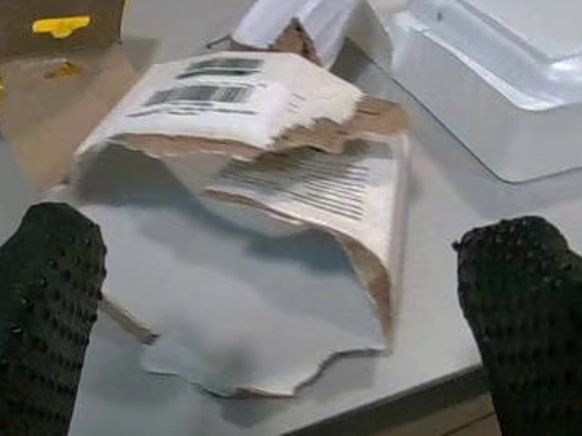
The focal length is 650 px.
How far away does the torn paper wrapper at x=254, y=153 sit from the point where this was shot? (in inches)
6.4 in
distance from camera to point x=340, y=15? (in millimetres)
255 mm
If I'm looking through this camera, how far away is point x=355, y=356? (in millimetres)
173 mm
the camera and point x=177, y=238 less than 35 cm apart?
yes
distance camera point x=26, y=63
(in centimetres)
23.1 cm
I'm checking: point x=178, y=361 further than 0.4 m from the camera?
no
